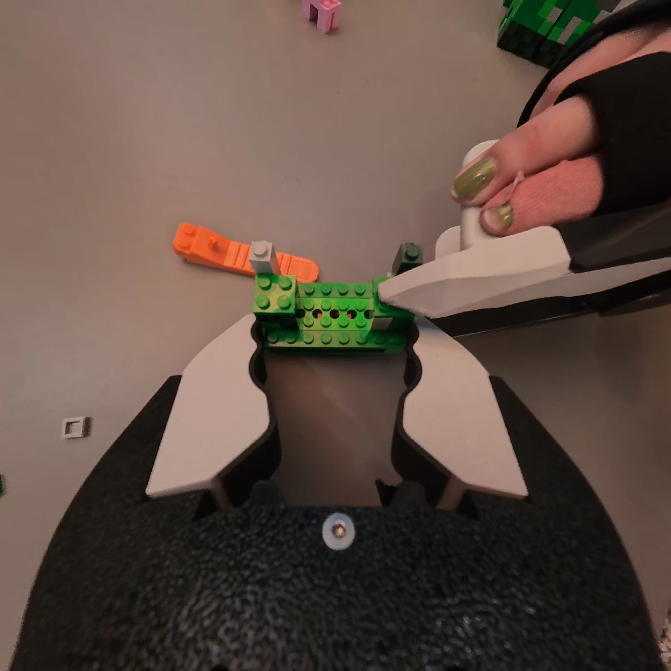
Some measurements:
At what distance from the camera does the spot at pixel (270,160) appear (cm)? 17.4
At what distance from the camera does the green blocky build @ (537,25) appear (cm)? 23.2
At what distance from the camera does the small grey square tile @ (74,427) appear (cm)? 11.7
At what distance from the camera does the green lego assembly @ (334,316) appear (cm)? 13.3
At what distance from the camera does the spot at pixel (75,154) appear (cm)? 15.2
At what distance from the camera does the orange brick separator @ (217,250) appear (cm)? 14.4
